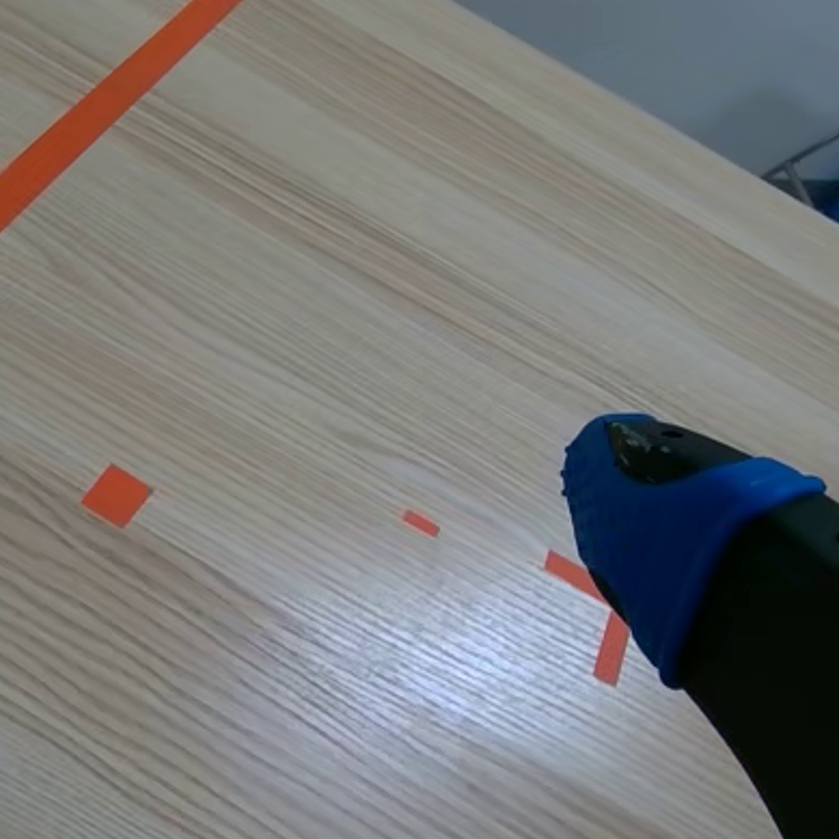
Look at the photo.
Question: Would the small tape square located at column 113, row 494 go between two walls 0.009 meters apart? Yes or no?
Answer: No

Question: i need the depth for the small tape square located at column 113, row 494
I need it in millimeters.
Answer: About 314 millimeters

